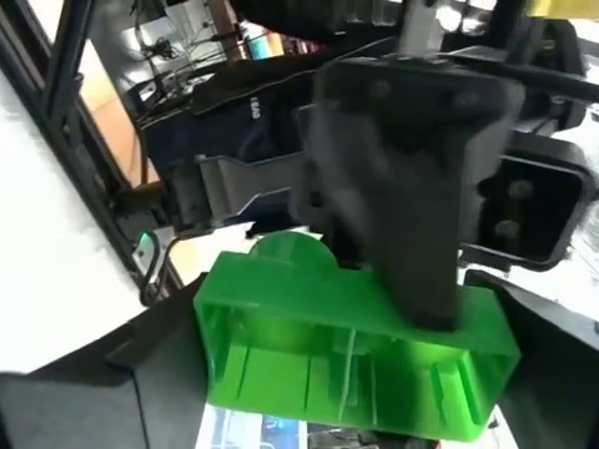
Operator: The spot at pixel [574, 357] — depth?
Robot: 6.4cm
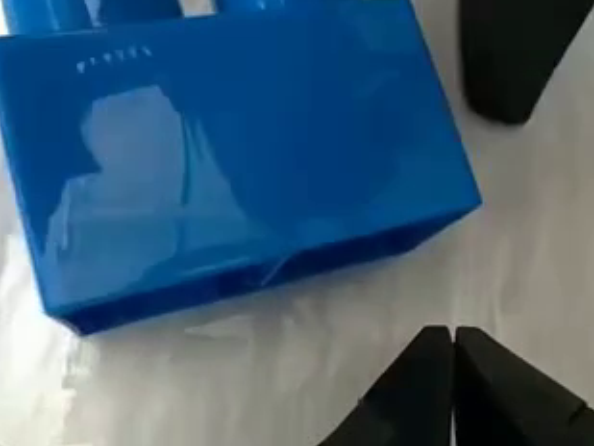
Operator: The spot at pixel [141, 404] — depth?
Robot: 11.1cm
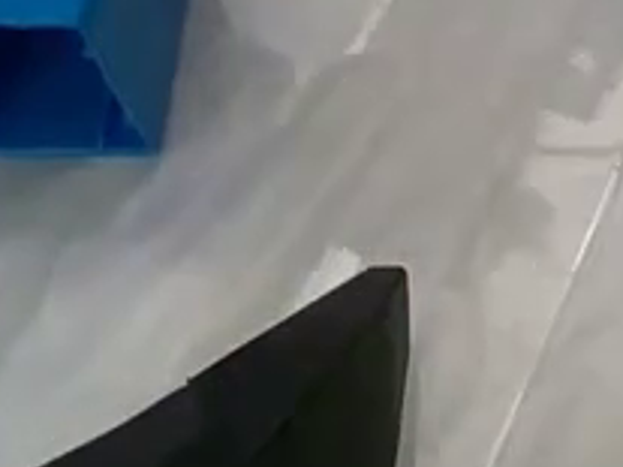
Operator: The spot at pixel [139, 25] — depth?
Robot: 13.2cm
